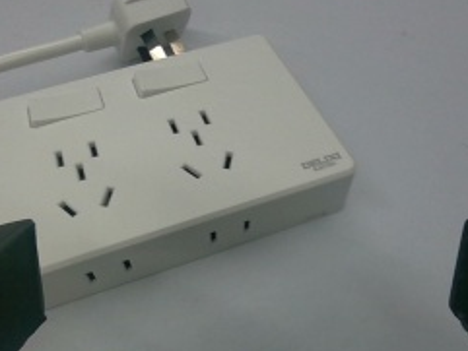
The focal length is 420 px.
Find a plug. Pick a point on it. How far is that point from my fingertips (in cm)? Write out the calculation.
Where the fingertips would meet: at (238, 231), depth ≈ 11.2 cm
Plug: at (150, 16), depth ≈ 19.1 cm
Forward = object depth − fingertip depth = 19.1 − 11.2 = 7.9 cm
Right of the fingertips ≈ -3.4 cm
Down from the fingertips ≈ -9.3 cm
Distance = √(forward² + right² + down²) = √(7.9² + (-3.4)² + (-9.3)²) = 12.7 cm
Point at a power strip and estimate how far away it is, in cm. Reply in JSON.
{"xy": [164, 159], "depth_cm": 15.3}
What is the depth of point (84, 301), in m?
0.150
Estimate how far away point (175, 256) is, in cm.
15.0
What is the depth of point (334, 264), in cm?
15.3
